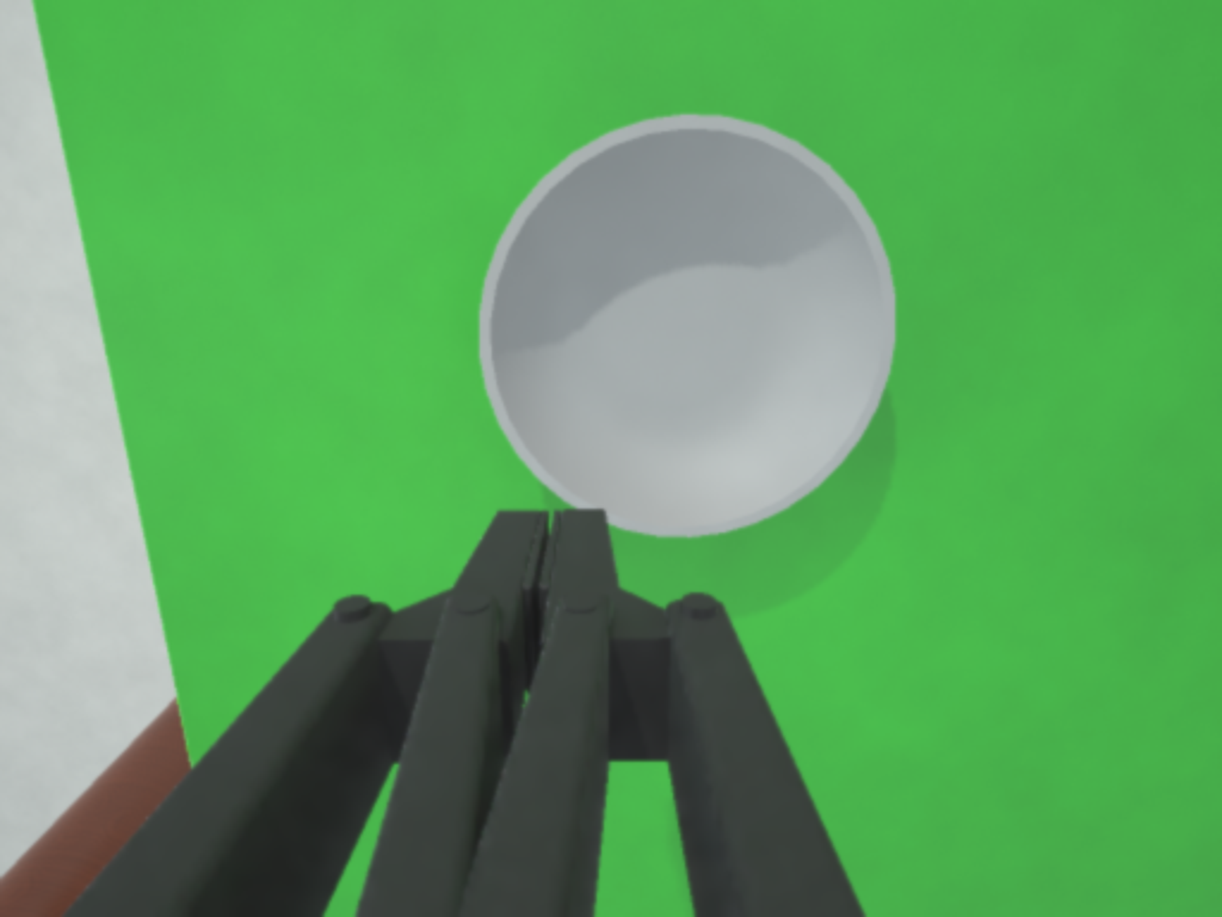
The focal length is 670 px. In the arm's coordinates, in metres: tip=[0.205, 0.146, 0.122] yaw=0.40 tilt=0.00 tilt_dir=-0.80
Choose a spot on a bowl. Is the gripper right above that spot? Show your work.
Bowl: pixel (688, 325)
Spot straight below the gripper: (569, 454)
Gap right in the image ≈ 0.034 m
Gap up in the image ≈ 0.035 m
Image right, in the arm's axes = (cos(yaw), sin(yaw)) = (cos(0.40), sin(0.40)) = (0.921, 0.389)
Image up, in the arm's axes = (-sin(yaw), cos(yaw)) = (-0.389, 0.921)
Move = gap right × image right + gap up × image up = 0.034 × (0.921, 0.389) + 0.035 × (-0.389, 0.921) = (0.018, 0.045) m
New position = tip + move = (0.205, 0.146) + (0.018, 0.045) = (0.223, 0.191) m
Length of the move = √(0.018² + 0.045²) = 0.048 m
Lined up (within 0.02 m)? 0.048 ≥ 0.02, so no
